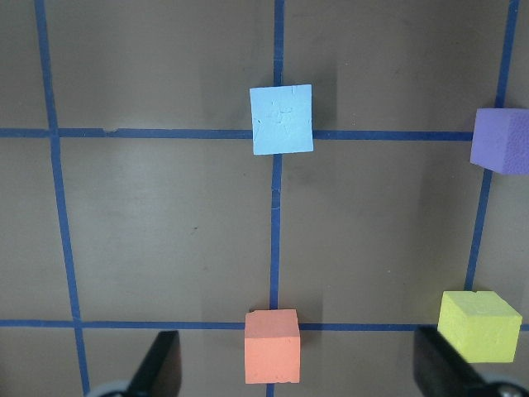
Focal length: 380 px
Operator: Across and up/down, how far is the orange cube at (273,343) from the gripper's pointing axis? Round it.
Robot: Left 1 cm, down 13 cm.
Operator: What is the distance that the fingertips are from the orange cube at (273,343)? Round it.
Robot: Approximately 28 cm.
